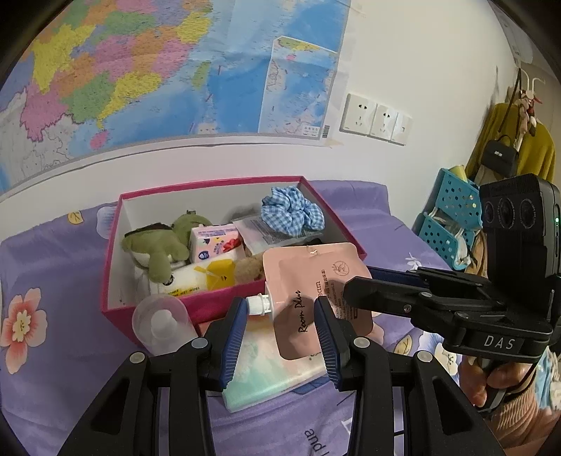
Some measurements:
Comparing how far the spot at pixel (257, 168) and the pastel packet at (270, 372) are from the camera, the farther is the spot at pixel (257, 168).
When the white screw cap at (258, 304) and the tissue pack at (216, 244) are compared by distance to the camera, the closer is the white screw cap.
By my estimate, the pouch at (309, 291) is 13.2 centimeters from the camera.
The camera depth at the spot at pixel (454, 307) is 8.8 centimeters.
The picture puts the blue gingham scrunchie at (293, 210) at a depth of 24.6 centimeters.
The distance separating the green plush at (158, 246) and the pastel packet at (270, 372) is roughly 17.7 centimeters.
